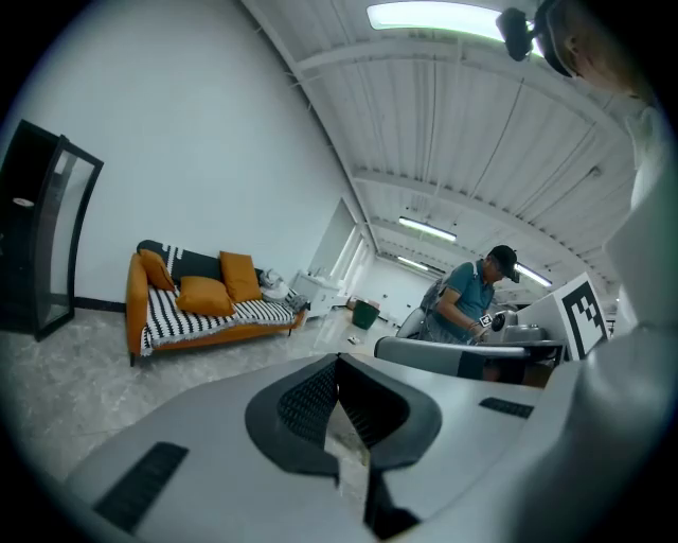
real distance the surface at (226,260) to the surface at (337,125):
225 centimeters
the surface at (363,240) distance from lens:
531 centimeters
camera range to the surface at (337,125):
176 centimeters
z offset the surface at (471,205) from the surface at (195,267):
78 centimeters
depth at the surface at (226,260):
134 centimeters
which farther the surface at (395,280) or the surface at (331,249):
the surface at (395,280)
